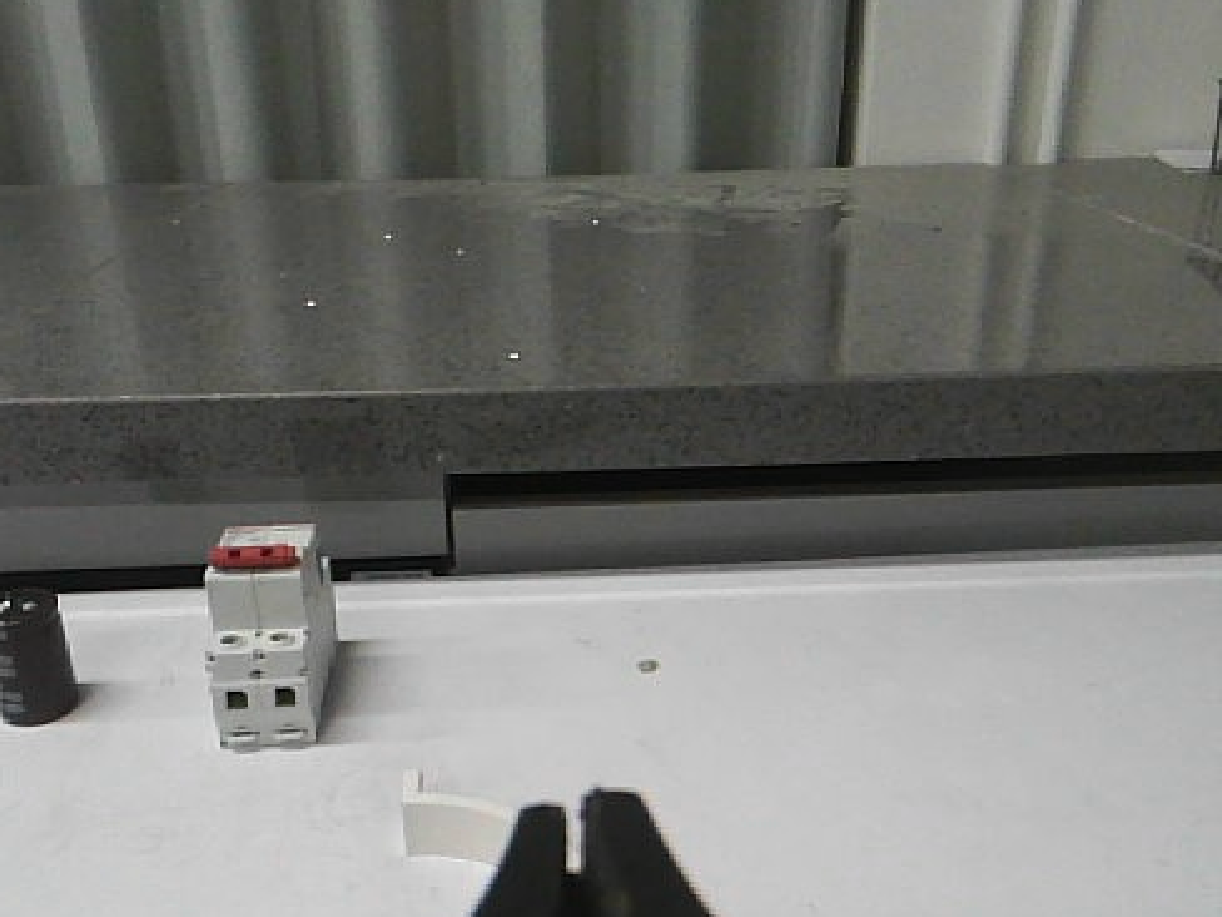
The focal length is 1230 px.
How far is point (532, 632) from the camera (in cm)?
54.3
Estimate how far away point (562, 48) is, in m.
1.02
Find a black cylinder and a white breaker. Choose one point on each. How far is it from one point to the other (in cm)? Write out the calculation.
Black cylinder: pixel (21, 625), depth ≈ 46.1 cm
White breaker: pixel (271, 600), depth ≈ 45.7 cm
Gap in the image plane ≈ 9.4 cm
Depth gap = 46.1 − 45.7 = 0.4 cm
Distance = √(gap in the image plane² + depth gap²) = √(9.4² + 0.4²) = 9.4 cm
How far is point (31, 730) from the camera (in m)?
0.48
